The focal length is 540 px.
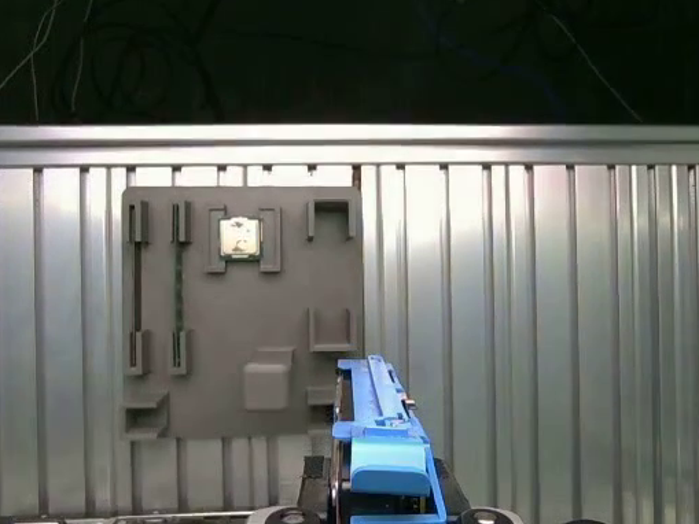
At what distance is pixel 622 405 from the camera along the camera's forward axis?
0.50m

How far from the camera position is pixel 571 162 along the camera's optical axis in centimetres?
50.2

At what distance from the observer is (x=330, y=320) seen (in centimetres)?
47.4

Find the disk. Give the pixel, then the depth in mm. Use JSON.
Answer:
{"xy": [381, 449], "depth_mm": 123}

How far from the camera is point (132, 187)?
46.6cm

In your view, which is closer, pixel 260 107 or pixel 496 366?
pixel 496 366

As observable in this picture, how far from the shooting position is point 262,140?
483 mm

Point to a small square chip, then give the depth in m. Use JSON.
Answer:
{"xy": [239, 237], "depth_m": 0.460}

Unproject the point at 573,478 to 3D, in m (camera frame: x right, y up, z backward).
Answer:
(0.206, -0.199, -0.494)

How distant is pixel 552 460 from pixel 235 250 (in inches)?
13.52

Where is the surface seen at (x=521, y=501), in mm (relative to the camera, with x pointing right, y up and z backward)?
(157, -219, -491)

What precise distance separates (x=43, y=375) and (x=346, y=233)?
29.1 centimetres

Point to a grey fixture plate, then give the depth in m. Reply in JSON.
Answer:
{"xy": [243, 312], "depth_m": 0.469}

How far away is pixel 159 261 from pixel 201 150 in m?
0.10

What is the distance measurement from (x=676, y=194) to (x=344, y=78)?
0.96 m

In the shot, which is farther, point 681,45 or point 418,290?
point 681,45

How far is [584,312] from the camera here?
0.50 meters

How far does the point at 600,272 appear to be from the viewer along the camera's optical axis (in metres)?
0.50

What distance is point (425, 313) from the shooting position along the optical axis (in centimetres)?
48.9

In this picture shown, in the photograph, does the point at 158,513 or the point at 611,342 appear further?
the point at 611,342
